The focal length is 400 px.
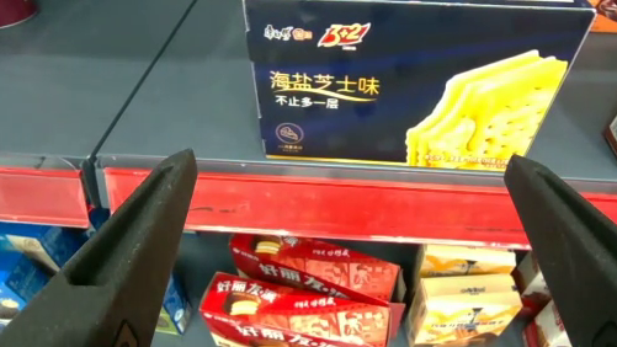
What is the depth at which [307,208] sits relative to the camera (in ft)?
0.821

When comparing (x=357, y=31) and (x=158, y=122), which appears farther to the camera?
(x=158, y=122)

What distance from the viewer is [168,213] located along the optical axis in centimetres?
10.0

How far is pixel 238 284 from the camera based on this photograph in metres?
0.509

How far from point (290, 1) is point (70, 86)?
0.717ft

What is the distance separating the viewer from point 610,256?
8.0 centimetres

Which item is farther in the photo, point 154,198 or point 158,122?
point 158,122

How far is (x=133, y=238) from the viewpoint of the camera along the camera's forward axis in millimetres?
88

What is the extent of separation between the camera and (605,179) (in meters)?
0.228

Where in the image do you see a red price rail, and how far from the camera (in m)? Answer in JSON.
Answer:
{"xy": [340, 202], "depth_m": 0.245}

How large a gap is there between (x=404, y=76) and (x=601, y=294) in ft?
0.466

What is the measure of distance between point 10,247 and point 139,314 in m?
0.614

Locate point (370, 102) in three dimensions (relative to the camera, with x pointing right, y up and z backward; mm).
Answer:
(32, 37, -212)

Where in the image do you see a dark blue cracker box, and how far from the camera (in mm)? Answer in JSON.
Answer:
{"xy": [427, 73], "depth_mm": 196}

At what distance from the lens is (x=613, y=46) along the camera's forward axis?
12.77 inches

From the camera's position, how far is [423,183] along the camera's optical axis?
23.5cm

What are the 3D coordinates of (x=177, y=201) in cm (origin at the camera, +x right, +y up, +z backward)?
(-3.4, -0.7, -10.7)

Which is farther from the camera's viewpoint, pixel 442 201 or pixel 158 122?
pixel 158 122

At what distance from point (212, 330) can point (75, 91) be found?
1.122 ft
